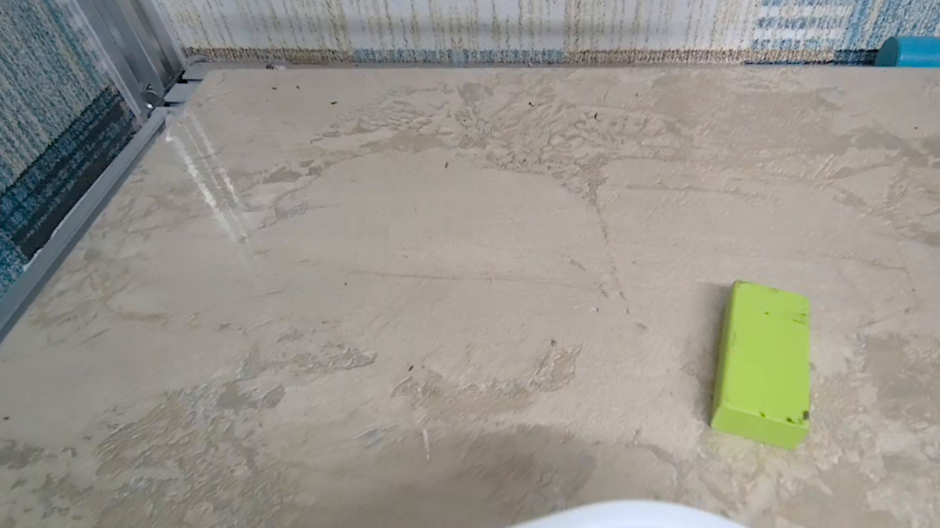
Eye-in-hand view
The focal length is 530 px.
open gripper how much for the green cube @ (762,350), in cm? 3.1
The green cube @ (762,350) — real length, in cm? 5.9
